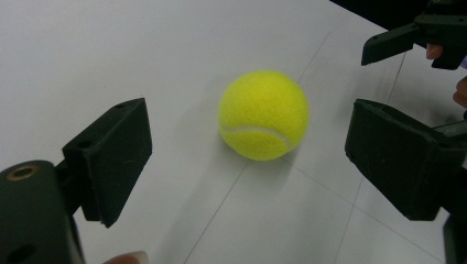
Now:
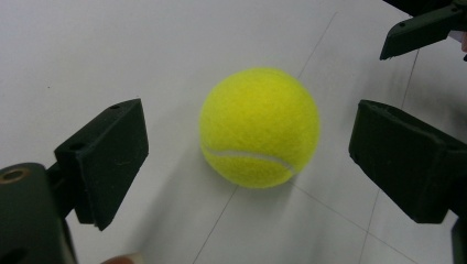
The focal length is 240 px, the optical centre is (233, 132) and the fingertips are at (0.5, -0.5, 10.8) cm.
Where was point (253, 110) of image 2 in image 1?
[258, 96]
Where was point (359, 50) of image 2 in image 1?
[349, 61]
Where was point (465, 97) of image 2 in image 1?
[444, 101]
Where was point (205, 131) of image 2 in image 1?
[223, 114]
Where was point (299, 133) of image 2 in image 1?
[291, 114]
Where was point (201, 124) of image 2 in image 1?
[219, 111]
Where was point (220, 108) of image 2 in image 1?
[234, 96]
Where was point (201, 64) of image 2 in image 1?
[217, 71]
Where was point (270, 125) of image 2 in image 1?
[270, 107]
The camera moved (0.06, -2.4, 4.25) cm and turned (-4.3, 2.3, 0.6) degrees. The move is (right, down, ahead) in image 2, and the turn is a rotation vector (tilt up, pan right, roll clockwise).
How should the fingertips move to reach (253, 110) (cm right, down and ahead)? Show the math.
Same point in image 1: (258, 96)
Lens distortion: small
Corrected for the turn = (258, 96) rotated by (4.3, -2.3, -0.6) degrees = (248, 77)
Shift in y = 77 - 110 = -33 px
Pixels from centre = 77 - 132 = -55 px
Depth = (focal length · move down - pixels from centre · move ahead) / shift = (240 · (-2.4) - (-55) · 4.25) / (-33) = (-576 - (-233.75)) / (-33) = -342.25 / (-33) = 10.4 cm
Right of the camera = (x - centre x) · depth / focal length = (253 - 233) · 10.4 / 240 = 0.9 cm
Down from the camera = (y - centre y) · depth / focal length = (110 - 132) · 10.4 / 240 = -1.0 cm
From the fingertips = (right, down, depth) - fingertips = (0.9, -1.0, 10.4) - (0.5, -0.5, 10.8) = (0.4, -0.5, -0.4) cm
Would closing now pinch that exact spot? yes
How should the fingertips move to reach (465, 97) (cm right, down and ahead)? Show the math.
Same point in image 1: (444, 101)
Lens distortion: small
Corrected for the turn = (444, 101) rotated by (4.3, -2.3, -0.6) degrees = (430, 82)
Shift in x = 430 - 465 = -35 px
Pixels from centre = 430 - 233 = 197 px
Depth = (focal length · move right - pixels from centre · move ahead) / shift = (240 · 0.06 - 197 · 4.25) / (-35) = (14.4 - 837.25) / (-35) = -822.85 / (-35) = 23.5 cm
Right of the camera ≈ 22.9 cm
Down from the camera ≈ -3.5 cm
From the fingertips = (right, down, depth) - fingertips = (22.9, -3.5, 23.5) - (0.5, -0.5, 10.8) = (22.4, -3.0, 12.7) cm
Would closing now pinch that exact spot? no
